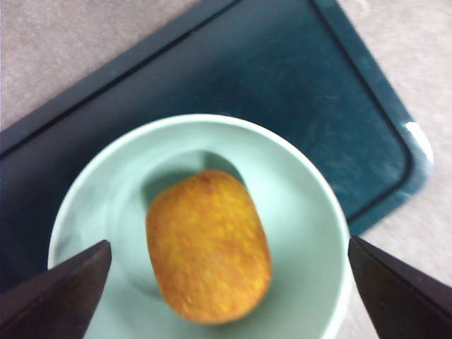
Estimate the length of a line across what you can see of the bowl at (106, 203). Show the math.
Physical size ~ 12.3 cm
Edges: (54, 226), (346, 226)
Apparent size = 346 - 54 = 292 px
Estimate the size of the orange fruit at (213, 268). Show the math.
Physical size ~ 6.8 cm
Edges: (185, 180), (231, 320)
Apparent size = sqrt((231 - 185)**2 + (320 - 180)**2) = 147 px
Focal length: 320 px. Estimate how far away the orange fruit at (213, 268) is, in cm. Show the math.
Distance = focal length * physical size / apparent size = 320 * 6.8 / 147 = 14.8 cm
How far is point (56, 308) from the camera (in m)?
0.09
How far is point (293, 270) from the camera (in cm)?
17.4
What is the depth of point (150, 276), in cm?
18.6
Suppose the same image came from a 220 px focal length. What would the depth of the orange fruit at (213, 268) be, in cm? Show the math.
Distance = focal length * physical size / apparent size = 220 * 6.8 / 147 = 10.2 cm
